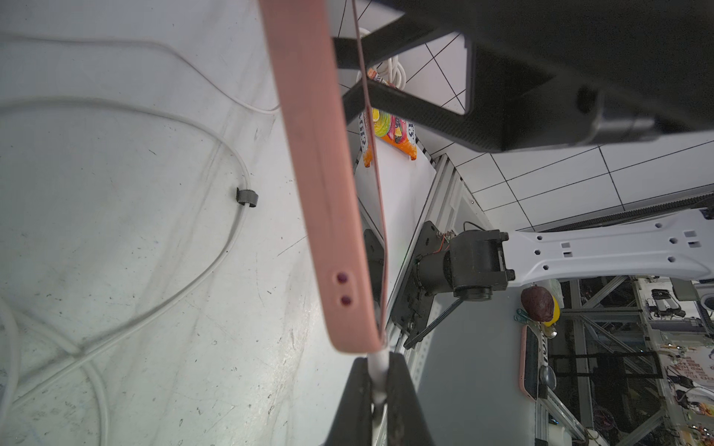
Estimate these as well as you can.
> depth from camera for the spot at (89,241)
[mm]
191mm.
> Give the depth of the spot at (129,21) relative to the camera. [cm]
About 23.7cm.
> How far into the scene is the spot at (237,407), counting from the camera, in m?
Estimated at 0.228m.
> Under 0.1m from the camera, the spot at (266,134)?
no
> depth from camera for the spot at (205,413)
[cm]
I'd say 21.3cm.
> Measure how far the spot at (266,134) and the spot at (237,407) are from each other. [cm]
Best guess: 27.2cm.
